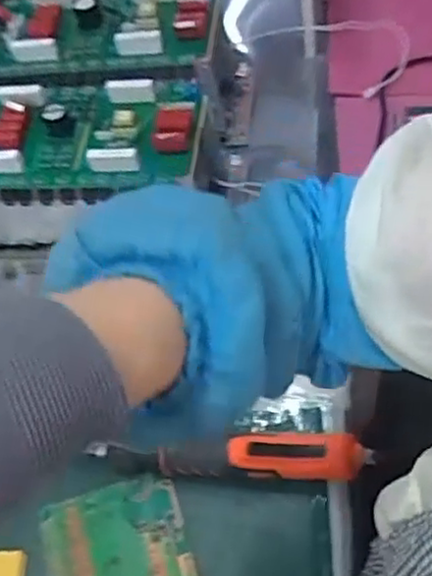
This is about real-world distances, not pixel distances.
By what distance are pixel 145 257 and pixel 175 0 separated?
0.640m

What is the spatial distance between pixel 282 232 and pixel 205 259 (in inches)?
2.62

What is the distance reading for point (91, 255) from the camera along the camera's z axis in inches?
11.82

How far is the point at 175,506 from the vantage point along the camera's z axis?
61.8 cm

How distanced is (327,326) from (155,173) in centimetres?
38.4

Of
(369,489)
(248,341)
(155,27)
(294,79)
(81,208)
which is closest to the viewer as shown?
(248,341)

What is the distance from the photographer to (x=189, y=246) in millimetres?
287

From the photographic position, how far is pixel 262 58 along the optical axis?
0.927 meters

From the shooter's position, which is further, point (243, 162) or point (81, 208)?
point (243, 162)

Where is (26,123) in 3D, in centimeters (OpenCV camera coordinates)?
(-19.2, -16.6, 75.1)

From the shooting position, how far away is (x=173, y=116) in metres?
0.712

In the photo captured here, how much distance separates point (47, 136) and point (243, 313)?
0.523 m

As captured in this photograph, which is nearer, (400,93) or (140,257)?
(140,257)

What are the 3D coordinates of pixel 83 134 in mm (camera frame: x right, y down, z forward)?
(-131, -153, 736)

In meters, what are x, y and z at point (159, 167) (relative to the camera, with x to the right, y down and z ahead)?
(-0.054, -0.116, 0.703)

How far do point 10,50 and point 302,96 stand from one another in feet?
1.260

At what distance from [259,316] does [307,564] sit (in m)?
0.427

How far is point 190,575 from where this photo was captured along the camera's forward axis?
0.590 metres

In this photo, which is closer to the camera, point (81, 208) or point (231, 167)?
point (81, 208)

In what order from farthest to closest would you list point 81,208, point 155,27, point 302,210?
1. point 155,27
2. point 81,208
3. point 302,210

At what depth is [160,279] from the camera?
28.1 cm

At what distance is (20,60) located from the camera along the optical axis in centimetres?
82.4

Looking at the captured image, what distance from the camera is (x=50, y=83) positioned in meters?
0.822
